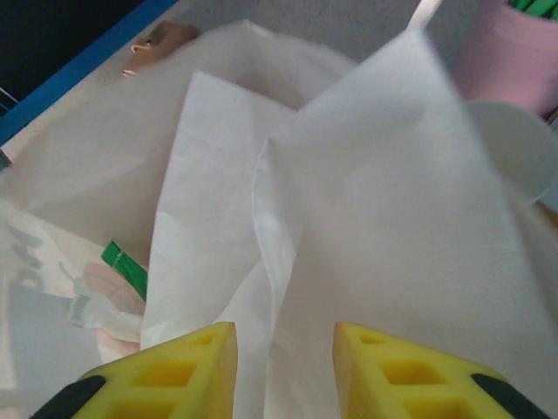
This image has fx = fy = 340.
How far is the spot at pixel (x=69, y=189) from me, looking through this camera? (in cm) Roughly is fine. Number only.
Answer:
13
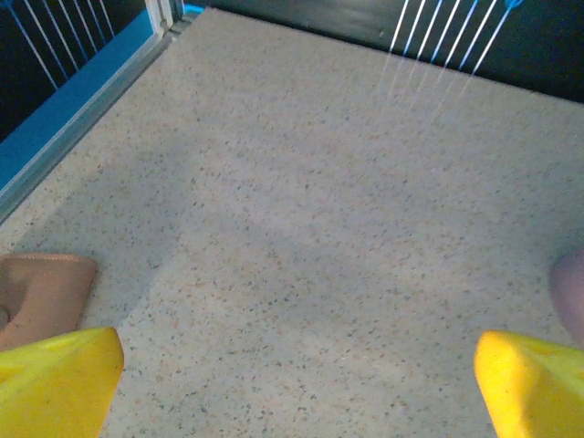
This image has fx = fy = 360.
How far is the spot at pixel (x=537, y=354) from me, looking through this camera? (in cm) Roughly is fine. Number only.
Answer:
7
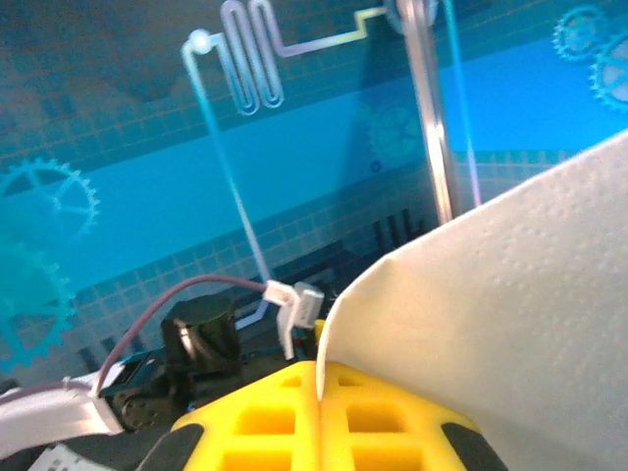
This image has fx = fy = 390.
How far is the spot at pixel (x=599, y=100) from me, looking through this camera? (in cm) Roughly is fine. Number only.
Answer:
62
